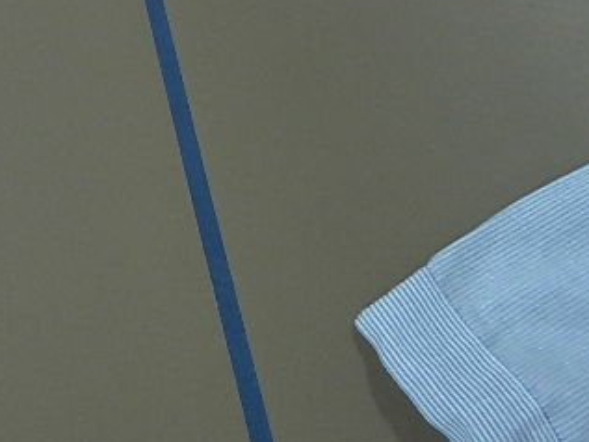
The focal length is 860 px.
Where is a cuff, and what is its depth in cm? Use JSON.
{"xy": [504, 439], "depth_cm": 37.4}
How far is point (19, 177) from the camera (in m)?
0.443
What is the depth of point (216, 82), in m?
0.463
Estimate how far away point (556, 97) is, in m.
0.458
